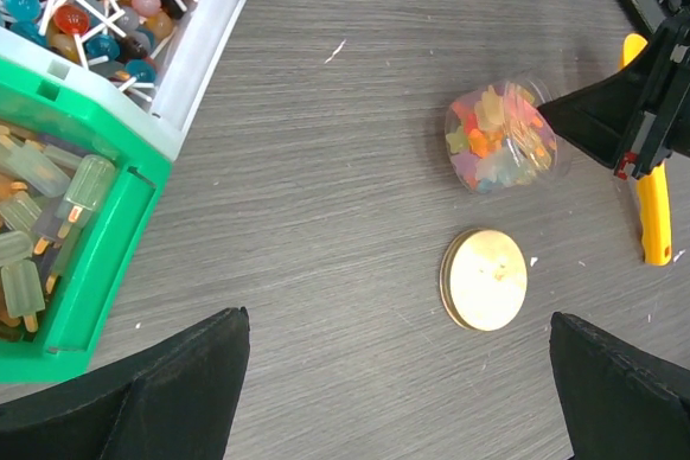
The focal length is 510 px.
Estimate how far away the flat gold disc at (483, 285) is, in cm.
41.0
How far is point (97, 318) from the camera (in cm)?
25.2
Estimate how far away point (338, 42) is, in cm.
35.9
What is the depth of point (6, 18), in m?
0.231
